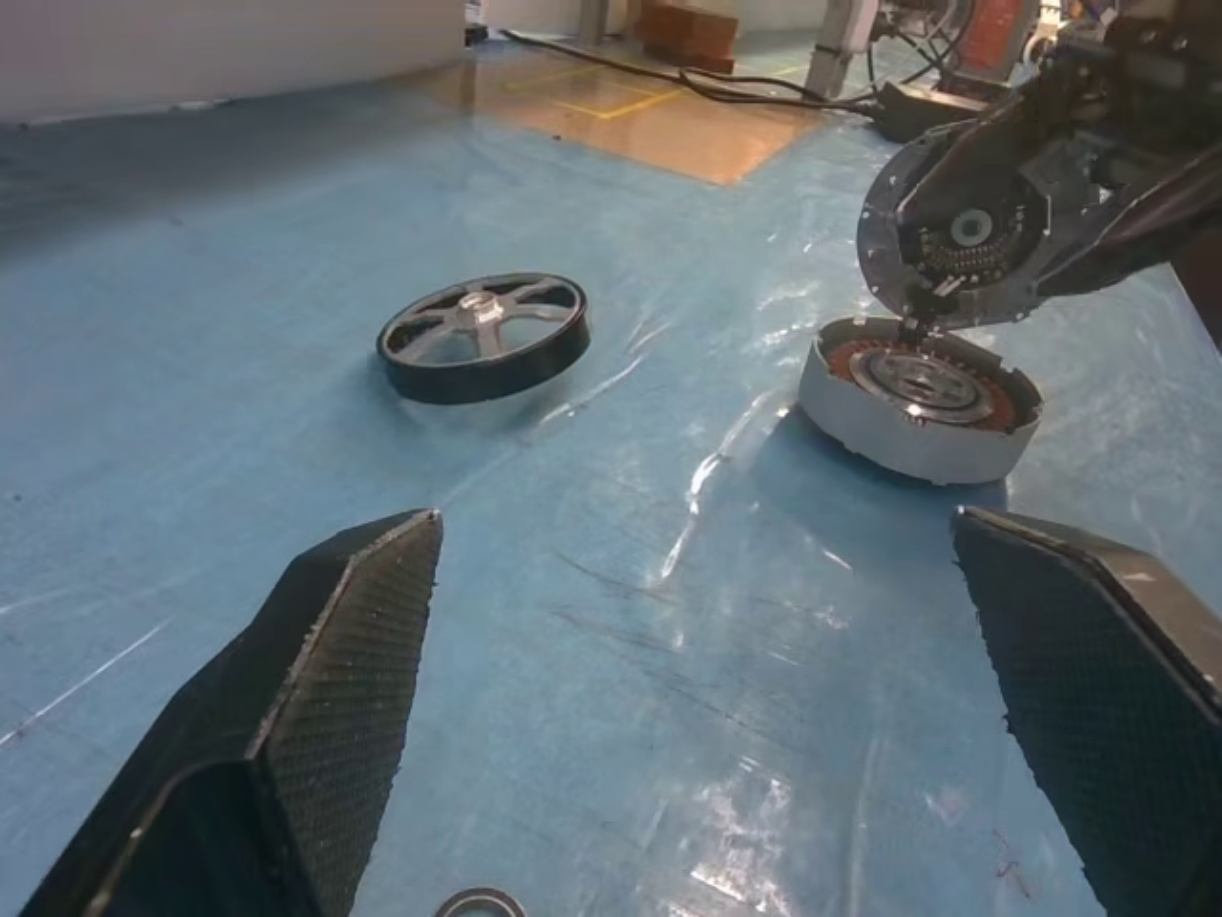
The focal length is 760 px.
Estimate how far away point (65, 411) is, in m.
0.26
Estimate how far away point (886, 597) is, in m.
0.24
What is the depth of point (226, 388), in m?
0.29
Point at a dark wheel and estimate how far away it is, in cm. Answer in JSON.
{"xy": [485, 339], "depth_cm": 27.9}
